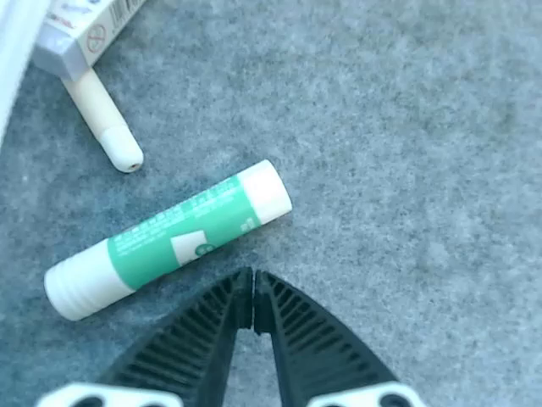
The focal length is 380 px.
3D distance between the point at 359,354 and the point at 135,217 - 94 mm
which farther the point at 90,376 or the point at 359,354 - the point at 90,376
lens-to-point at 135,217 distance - 141 mm
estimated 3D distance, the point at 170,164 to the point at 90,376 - 79 mm
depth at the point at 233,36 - 152 mm
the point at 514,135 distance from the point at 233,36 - 115 mm
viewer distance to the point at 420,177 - 144 mm
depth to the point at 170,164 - 144 mm
